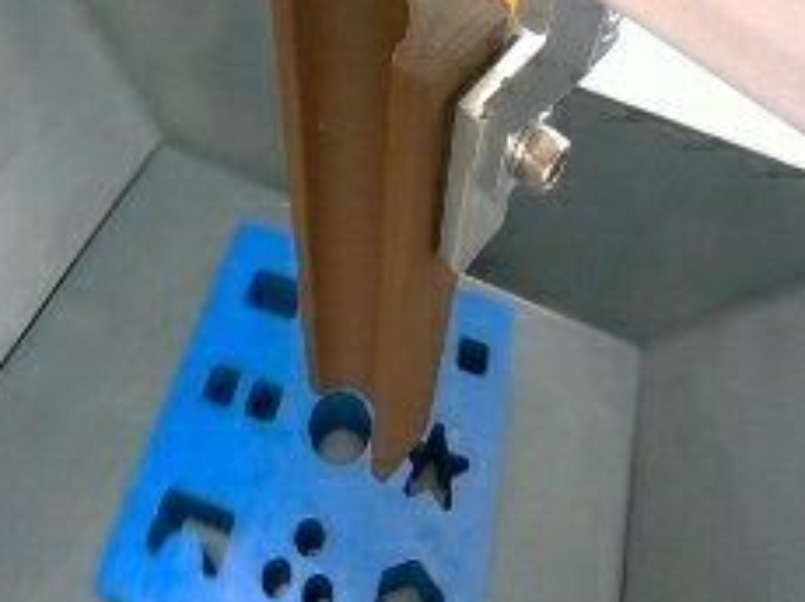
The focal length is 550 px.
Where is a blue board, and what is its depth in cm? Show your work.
Position in the image: (253, 530)
Edges: (160, 426), (492, 525)
Size in the image = √((492 - 160)² + (525 - 426)²) = 346 px
Physical size ≈ 22.6 cm
Distance = focal length × physical size / size in the image = 550 × 22.6 / 346 = 35.9 cm
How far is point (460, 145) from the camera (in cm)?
11.1
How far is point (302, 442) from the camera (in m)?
0.369
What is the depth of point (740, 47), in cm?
6.7
